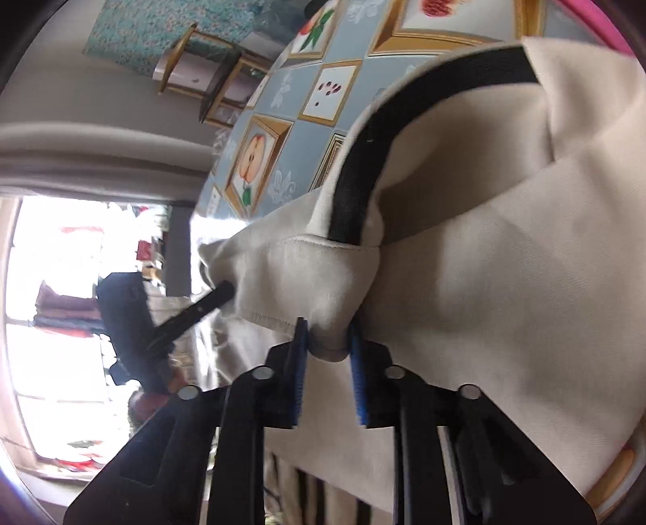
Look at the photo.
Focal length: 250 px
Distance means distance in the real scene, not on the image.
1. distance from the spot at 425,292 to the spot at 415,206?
Approximately 1.5 in.
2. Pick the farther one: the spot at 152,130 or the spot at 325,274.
The spot at 152,130.
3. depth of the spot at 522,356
Approximately 2.6 in.
